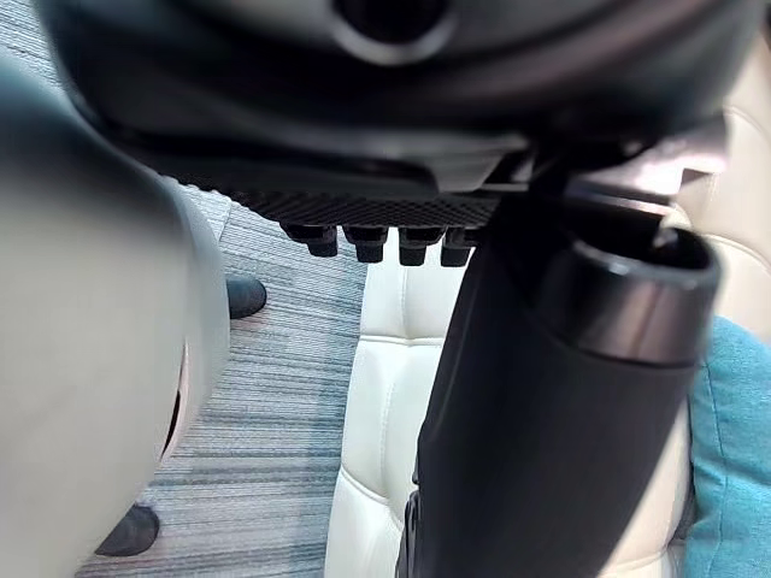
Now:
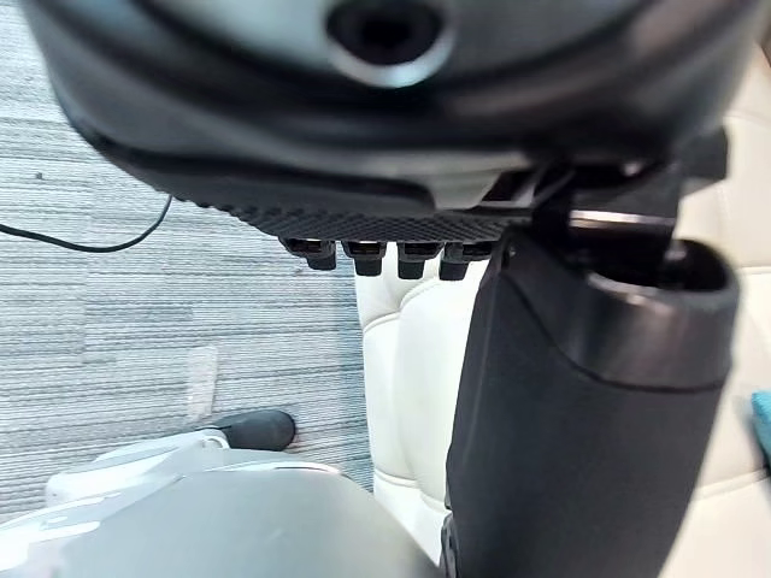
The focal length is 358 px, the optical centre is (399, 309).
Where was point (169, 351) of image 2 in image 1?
hidden
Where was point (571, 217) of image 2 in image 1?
moved
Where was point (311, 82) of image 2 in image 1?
on the gripper
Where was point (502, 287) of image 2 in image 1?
on the gripper
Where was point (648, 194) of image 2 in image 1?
moved
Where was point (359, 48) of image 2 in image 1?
on the gripper
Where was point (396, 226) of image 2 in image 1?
on the gripper
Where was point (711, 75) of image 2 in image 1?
on the gripper
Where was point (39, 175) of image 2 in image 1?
out of view
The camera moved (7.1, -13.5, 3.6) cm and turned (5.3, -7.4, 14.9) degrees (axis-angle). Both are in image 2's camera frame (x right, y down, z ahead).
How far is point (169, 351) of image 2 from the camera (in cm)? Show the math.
In image 1: hidden, so can't triangulate
Estimated depth ≈ 53.5 cm
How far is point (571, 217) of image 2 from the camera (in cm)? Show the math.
In image 1: it moved, so can't triangulate
Estimated depth ≈ 4.9 cm
